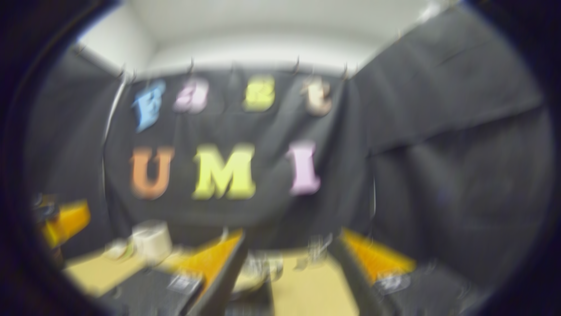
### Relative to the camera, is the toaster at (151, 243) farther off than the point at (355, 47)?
no

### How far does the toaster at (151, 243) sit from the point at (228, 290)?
817 mm

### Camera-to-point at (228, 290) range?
81 mm

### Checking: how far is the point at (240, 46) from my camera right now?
1445 mm

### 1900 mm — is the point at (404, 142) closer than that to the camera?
yes

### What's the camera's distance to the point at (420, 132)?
656 mm

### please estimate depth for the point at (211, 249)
113 mm

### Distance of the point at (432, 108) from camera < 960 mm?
yes

